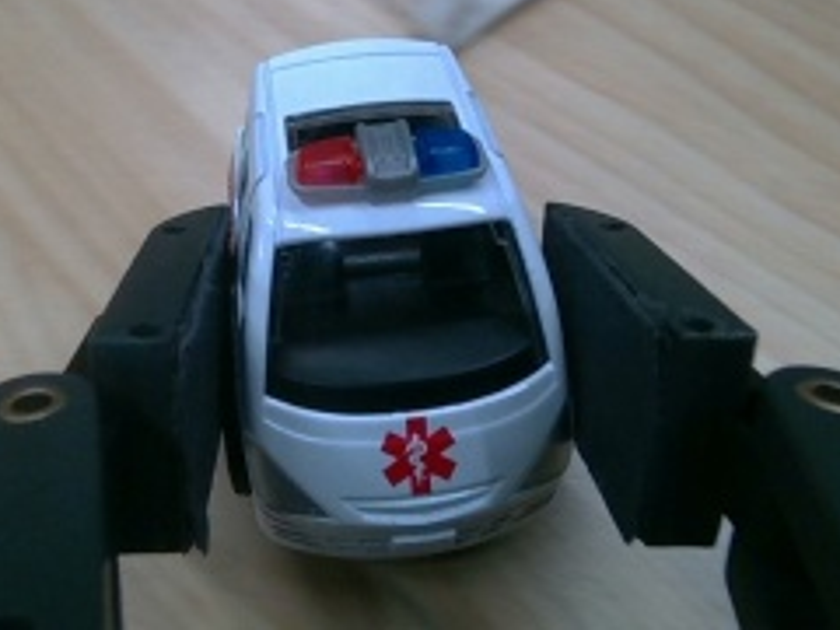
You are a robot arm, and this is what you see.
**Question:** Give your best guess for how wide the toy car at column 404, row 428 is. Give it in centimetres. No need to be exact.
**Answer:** 3

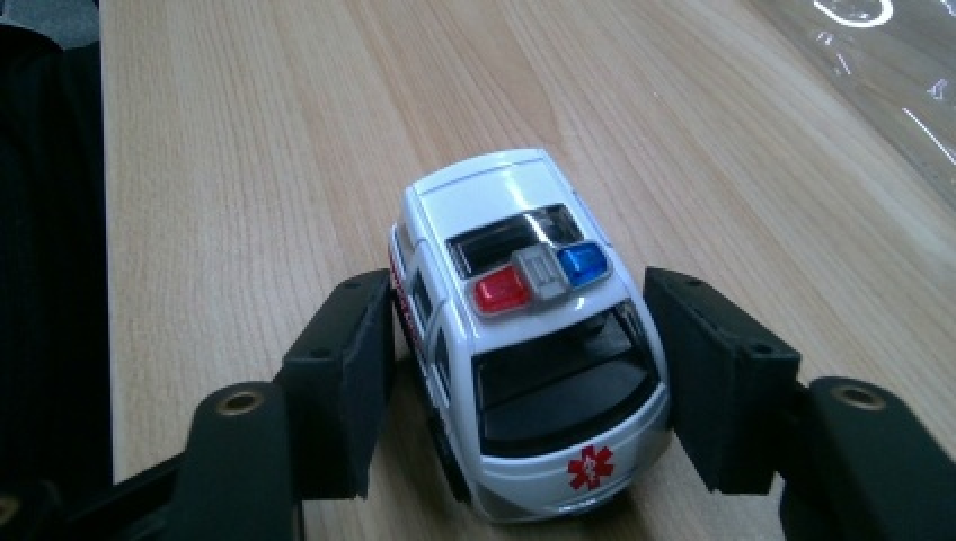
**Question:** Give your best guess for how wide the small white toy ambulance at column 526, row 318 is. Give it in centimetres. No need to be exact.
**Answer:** 4

